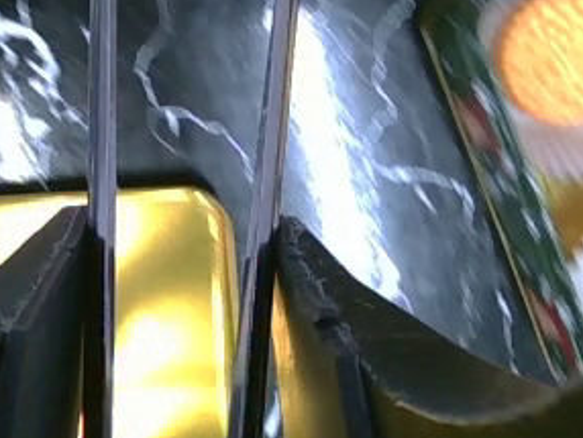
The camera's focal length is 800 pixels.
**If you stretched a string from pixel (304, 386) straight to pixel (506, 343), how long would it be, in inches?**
~9.8 in

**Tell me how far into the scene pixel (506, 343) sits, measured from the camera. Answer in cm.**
~33.9 cm

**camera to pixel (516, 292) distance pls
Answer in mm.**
~333 mm

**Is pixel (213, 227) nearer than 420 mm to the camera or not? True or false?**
true

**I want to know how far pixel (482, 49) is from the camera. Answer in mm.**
~248 mm

